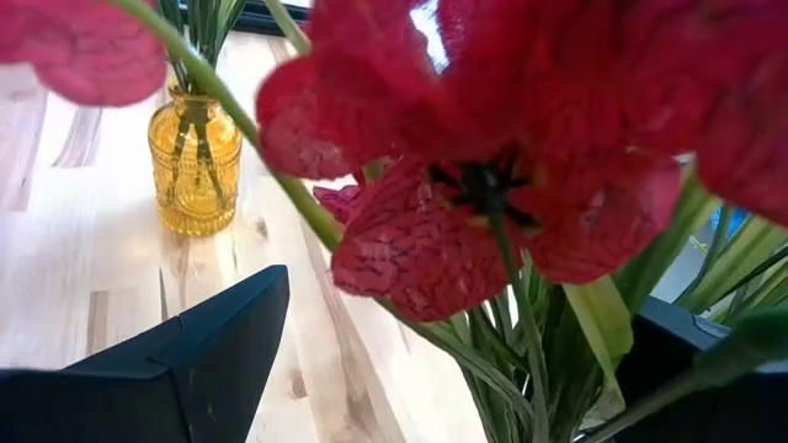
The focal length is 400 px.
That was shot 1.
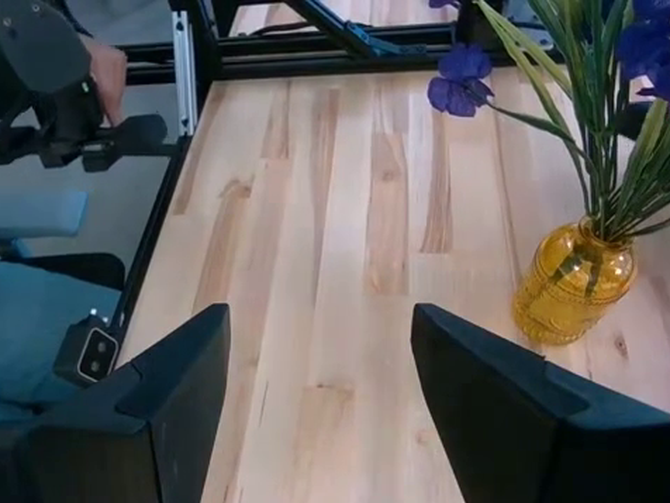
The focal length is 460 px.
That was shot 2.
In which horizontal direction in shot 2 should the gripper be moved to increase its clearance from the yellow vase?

Left

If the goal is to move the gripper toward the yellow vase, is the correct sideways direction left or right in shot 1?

Left

